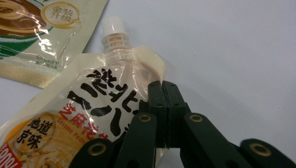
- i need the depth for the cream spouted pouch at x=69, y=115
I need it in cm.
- Around 7.9 cm.
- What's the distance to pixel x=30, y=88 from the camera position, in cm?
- About 11.3 cm.
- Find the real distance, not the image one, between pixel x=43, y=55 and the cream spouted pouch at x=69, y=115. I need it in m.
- approx 0.063 m
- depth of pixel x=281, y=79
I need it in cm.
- About 13.2 cm.
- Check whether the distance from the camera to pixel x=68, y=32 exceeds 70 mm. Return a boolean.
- true
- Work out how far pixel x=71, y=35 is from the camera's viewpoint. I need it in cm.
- Roughly 12.3 cm from the viewpoint.
